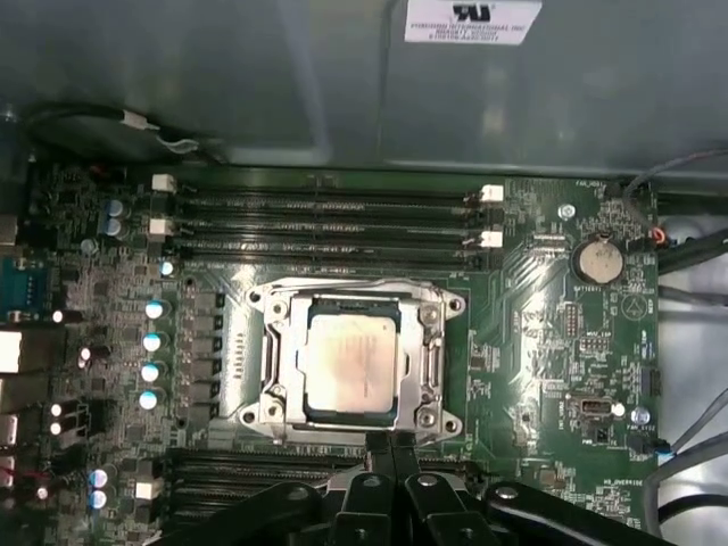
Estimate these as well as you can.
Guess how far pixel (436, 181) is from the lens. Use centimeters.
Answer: 21.3 centimeters
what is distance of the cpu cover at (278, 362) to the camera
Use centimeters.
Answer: 20.6 centimeters
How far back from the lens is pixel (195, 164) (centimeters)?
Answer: 21.6 centimeters
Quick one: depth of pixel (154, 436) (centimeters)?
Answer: 20.9 centimeters
